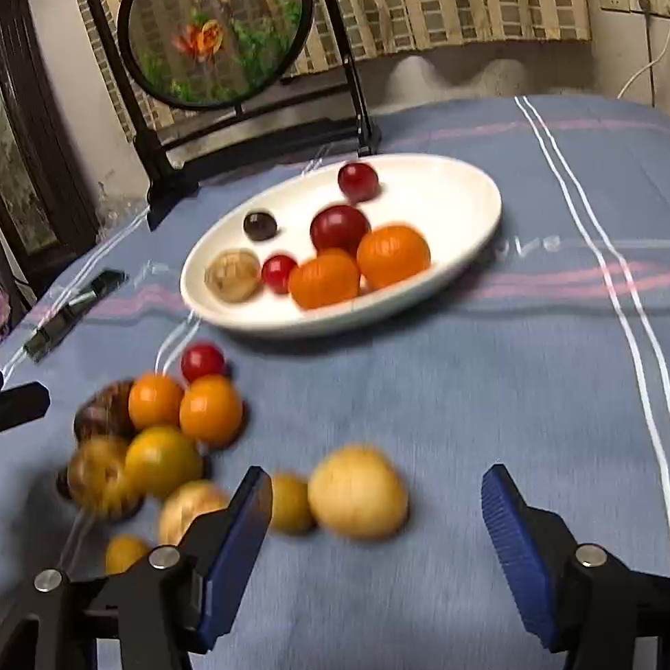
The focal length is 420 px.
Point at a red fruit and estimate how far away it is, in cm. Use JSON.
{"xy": [340, 226], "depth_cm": 26.0}
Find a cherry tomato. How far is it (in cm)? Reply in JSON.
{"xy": [202, 360], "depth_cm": 23.9}
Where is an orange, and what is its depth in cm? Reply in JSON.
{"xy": [393, 254], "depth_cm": 24.0}
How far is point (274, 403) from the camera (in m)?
0.228
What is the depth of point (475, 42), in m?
0.843
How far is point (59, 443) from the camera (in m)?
0.254
